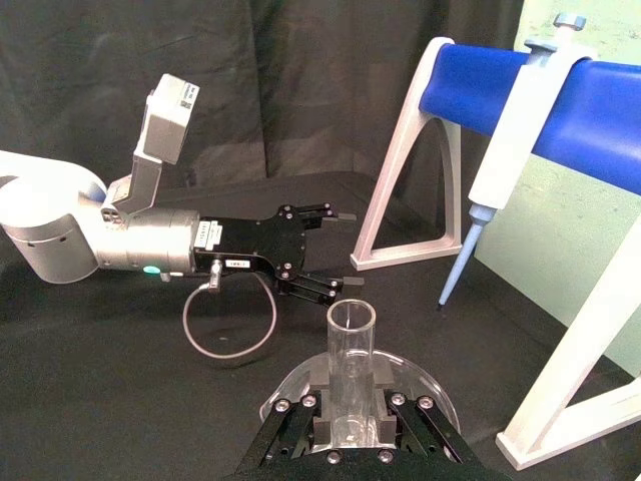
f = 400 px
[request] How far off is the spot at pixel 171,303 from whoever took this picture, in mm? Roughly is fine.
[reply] 449 millimeters
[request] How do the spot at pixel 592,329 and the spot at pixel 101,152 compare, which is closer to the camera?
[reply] the spot at pixel 592,329
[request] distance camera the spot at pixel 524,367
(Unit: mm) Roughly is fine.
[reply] 388 millimeters
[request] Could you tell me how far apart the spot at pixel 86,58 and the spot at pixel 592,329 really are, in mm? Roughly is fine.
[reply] 717 millimeters
